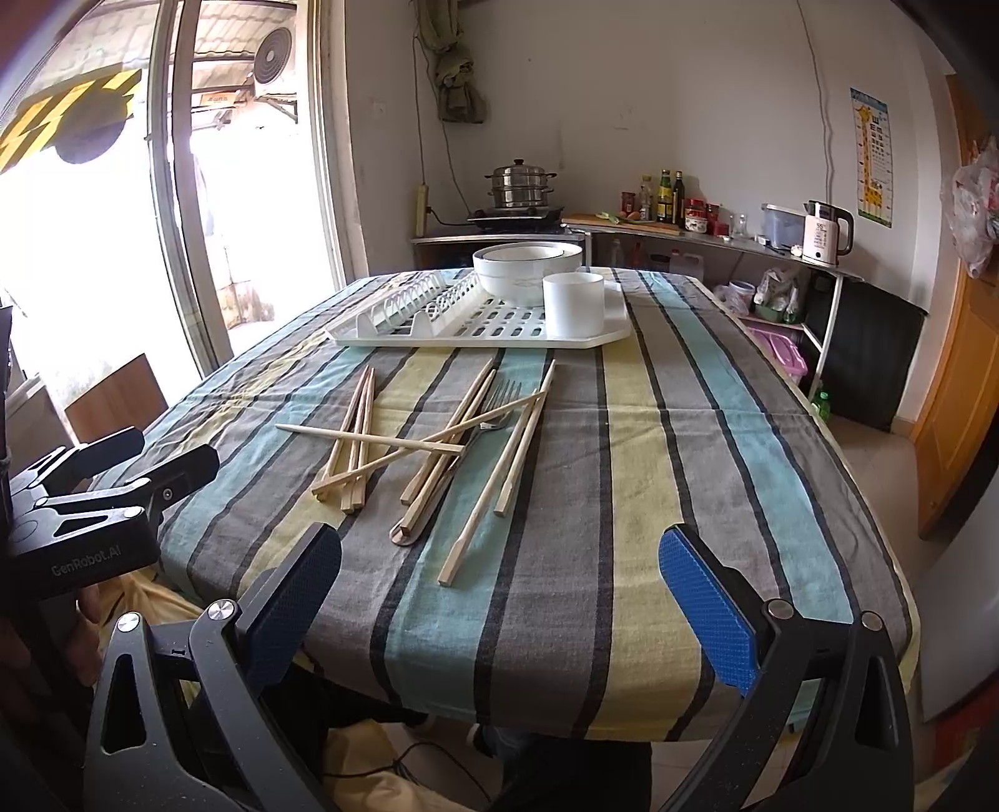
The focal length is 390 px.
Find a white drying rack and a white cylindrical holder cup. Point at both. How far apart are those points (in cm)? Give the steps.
White drying rack: pixel (480, 316), depth ≈ 49.5 cm
White cylindrical holder cup: pixel (574, 297), depth ≈ 37.6 cm
Difference across the image ≈ 10.1 cm
Depth difference = 49.5 - 37.6 = 11.9 cm
Distance = √(difference across the image² + depth difference²) = √(10.1² + 11.9²) = 15.6 cm
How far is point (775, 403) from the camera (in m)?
0.29
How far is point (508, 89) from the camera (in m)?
1.36
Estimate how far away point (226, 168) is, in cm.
188.5
